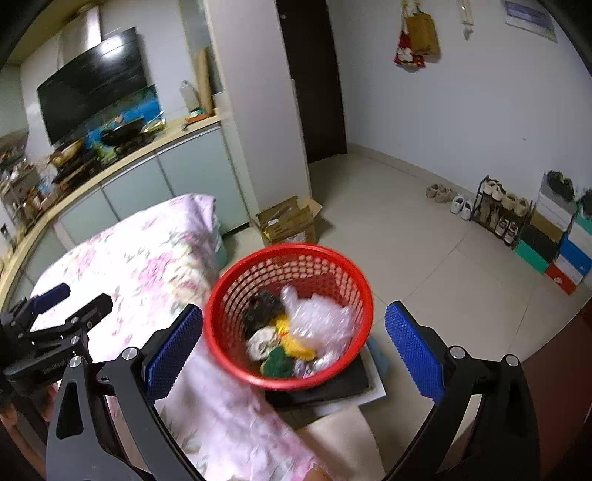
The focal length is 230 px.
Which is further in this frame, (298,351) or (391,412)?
(391,412)

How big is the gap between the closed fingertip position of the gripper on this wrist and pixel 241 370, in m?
0.13

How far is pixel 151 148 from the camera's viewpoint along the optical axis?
0.93 metres

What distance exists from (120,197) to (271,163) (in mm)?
845

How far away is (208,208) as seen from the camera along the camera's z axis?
20.57 inches

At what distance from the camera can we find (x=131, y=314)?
256mm

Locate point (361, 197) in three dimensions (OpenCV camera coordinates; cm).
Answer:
(49.2, -33.1, 159.3)

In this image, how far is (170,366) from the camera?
71mm

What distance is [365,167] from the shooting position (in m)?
1.96

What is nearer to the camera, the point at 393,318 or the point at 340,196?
the point at 393,318

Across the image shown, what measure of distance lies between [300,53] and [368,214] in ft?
5.08

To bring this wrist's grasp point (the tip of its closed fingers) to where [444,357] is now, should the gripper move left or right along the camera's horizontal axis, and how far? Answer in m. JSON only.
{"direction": "right", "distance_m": 0.055}

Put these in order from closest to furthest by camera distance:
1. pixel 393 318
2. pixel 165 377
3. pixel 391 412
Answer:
pixel 165 377
pixel 393 318
pixel 391 412

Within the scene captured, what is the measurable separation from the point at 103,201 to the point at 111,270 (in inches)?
36.11

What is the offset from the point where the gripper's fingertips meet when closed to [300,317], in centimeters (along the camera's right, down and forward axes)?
(0.8, 6.0, 15.7)

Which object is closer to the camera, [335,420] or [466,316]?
[335,420]

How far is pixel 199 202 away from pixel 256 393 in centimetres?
45.6

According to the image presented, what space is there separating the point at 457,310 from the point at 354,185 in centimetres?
123.5

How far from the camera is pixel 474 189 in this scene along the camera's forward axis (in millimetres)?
1292

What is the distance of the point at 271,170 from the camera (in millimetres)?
1085

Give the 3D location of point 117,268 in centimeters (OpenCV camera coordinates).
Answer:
(-33.9, 4.8, 34.2)

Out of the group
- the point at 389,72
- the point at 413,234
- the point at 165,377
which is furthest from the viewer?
the point at 389,72

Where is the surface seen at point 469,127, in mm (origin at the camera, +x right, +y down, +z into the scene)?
(1223, -808, 1075)

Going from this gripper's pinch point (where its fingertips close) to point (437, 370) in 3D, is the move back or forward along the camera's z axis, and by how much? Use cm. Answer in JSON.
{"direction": "back", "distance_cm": 7.1}

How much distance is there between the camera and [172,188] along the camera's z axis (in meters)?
1.11

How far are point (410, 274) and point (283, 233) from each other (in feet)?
2.21

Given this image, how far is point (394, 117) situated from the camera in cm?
161.0
